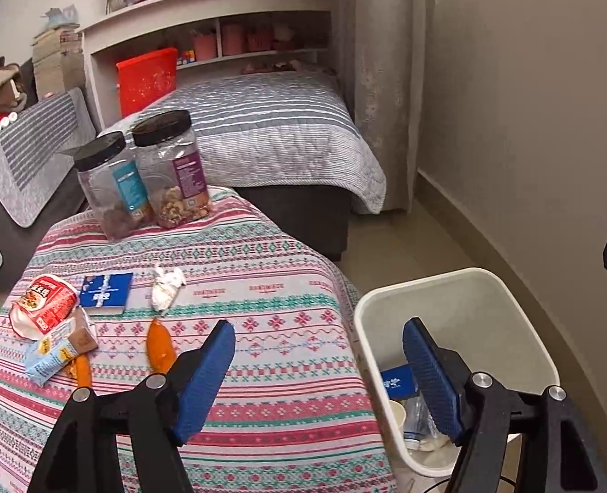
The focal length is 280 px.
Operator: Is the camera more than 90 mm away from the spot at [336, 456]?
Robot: Yes.
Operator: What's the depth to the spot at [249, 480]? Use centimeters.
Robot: 17.6
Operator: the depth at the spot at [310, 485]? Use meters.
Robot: 0.173
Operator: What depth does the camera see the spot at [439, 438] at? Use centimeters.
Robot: 34.9
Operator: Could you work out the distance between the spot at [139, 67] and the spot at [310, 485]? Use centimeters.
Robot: 94.2
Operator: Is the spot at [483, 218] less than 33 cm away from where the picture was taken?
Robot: No.
